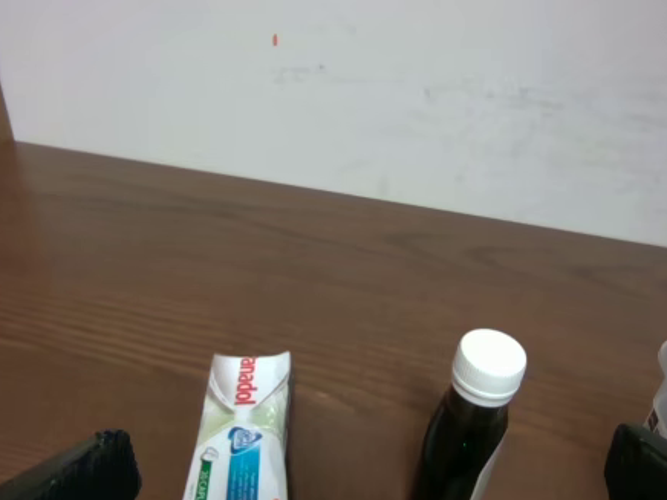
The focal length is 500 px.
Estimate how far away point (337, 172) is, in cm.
63.2
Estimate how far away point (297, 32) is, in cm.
56.3
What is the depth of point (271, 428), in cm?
26.6
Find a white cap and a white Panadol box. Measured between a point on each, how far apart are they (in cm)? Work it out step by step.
White cap: at (490, 357), depth ~ 21.3 cm
White Panadol box: at (236, 497), depth ~ 23.3 cm
Gap in the image plane ~ 13.4 cm
Depth gap = 23.3 - 21.3 = 2.0 cm
Distance = sqrt(gap in the image plane**2 + depth gap**2) = sqrt(13.4**2 + 2.0**2) = 13.5 cm
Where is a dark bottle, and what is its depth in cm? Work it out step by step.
Pixel: (467, 428)
Edges: (430, 422), (499, 446)
Span in pixels = sqrt((499 - 430)**2 + (446 - 422)**2) = 73 px
Physical span ~ 3.3 cm
Depth = focal length * physical span / span in pixels = 500 * 3.3 / 73 = 22.6 cm
